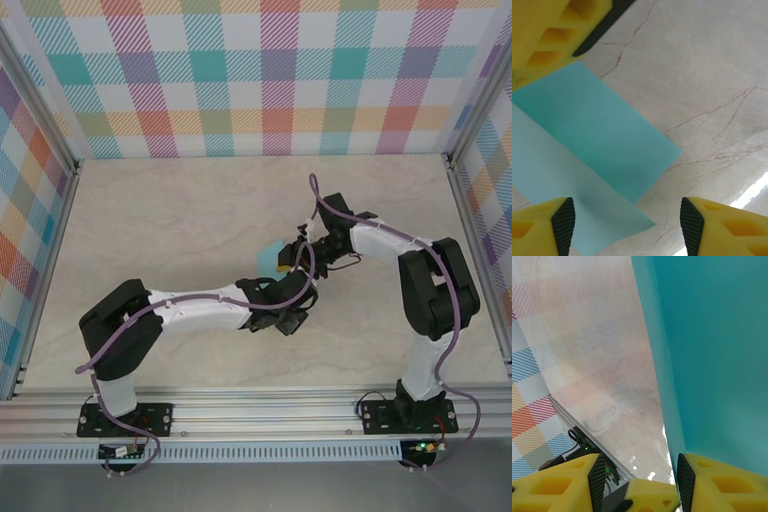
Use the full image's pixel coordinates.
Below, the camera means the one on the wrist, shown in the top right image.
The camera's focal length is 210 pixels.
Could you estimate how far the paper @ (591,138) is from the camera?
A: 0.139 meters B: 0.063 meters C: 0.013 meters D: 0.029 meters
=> A
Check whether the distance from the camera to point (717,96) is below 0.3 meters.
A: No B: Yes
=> B
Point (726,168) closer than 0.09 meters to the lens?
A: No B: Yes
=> A
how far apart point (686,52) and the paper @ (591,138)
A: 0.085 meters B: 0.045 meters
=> A
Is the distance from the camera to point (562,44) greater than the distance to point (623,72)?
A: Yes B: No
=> B
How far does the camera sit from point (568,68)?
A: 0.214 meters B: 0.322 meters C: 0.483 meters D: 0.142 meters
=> D
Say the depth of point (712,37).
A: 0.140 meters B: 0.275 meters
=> A
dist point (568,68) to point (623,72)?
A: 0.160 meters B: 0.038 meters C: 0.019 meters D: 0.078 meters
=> B
